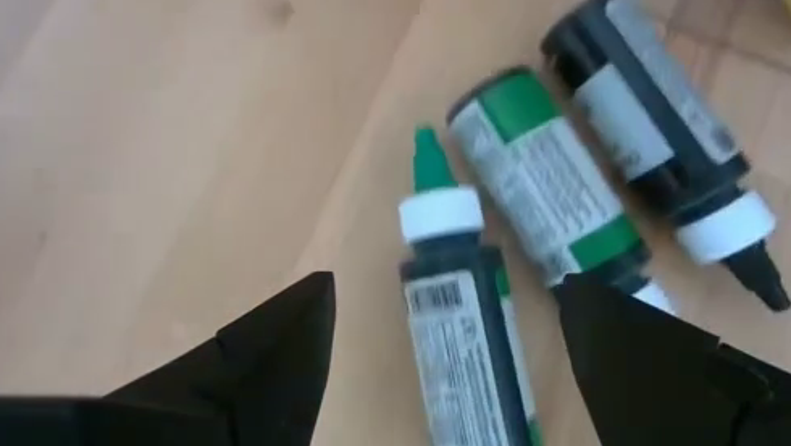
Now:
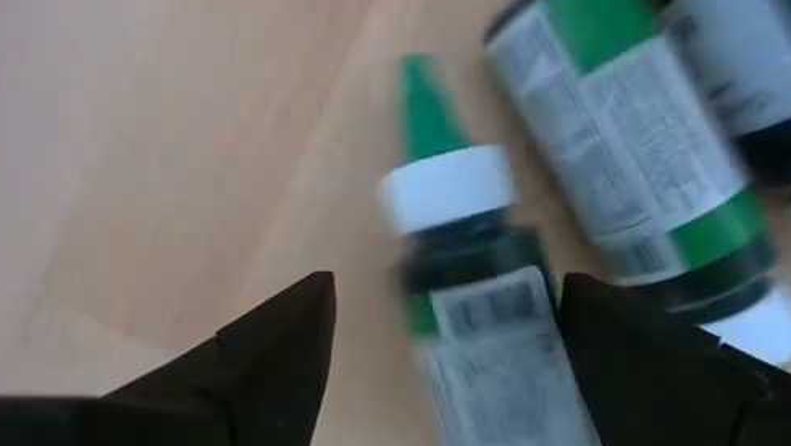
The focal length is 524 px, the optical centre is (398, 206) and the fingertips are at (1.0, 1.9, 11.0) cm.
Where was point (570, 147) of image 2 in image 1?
[504, 192]
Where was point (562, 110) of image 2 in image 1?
[496, 167]
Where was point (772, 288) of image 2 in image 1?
[648, 283]
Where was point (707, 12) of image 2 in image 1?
[596, 100]
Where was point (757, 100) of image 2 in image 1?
[634, 156]
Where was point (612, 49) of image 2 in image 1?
[525, 126]
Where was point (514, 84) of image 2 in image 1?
[467, 150]
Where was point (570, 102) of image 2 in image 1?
[500, 161]
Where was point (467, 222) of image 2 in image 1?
[451, 236]
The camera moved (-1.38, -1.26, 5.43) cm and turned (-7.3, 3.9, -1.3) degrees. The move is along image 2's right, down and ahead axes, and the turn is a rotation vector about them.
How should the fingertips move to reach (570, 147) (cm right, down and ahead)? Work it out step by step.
Same point in image 1: (504, 192)
Lens distortion: small
Corrected for the turn = (504, 192) rotated by (7.3, -3.9, 1.3) degrees = (469, 127)
Parallax in x = 469 - 570 = -101 px
Pixels from centre = 469 - 398 = 71 px
Depth = (focal length × move right - pixels from centre × move ahead) / parallax = (524 × (-1.38) - 71 × 5.43) / (-101) = (-723.12 - 385.53) / (-101) = -1108.65 / (-101) = 11.0 cm
Right of the camera = (x - centre x) × depth / focal length = (570 - 398) × 11.0 / 524 = 3.6 cm
Down from the camera = (y - centre y) × depth / focal length = (147 - 206) × 11.0 / 524 = -1.2 cm
From the fingertips = (right, down, depth) - fingertips = (3.6, -1.2, 11.0) - (1.0, 1.9, 11.0) = (2.6, -3.1, 0.0) cm
Would the fingertips close on that exact spot? no
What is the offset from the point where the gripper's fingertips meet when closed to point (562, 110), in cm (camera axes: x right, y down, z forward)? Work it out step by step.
Same point in image 1: (496, 167)
Lens distortion: small
Corrected for the turn = (496, 167) rotated by (7.3, -3.9, 1.3) degrees = (462, 101)
Parallax in x = 462 - 562 = -100 px
Pixels from centre = 462 - 398 = 64 px
Depth = (focal length × move right - pixels from centre × move ahead) / parallax = (524 × (-1.38) - 64 × 5.43) / (-100) = (-723.12 - 347.52) / (-100) = -1070.64 / (-100) = 10.7 cm
Right of the camera = (x - centre x) × depth / focal length = (562 - 398) × 10.7 / 524 = 3.3 cm
Down from the camera = (y - centre y) × depth / focal length = (110 - 206) × 10.7 / 524 = -2.0 cm
From the fingertips = (right, down, depth) - fingertips = (3.3, -2.0, 10.7) - (1.0, 1.9, 11.0) = (2.3, -3.9, -0.3) cm
Would the fingertips close on that exact spot? no
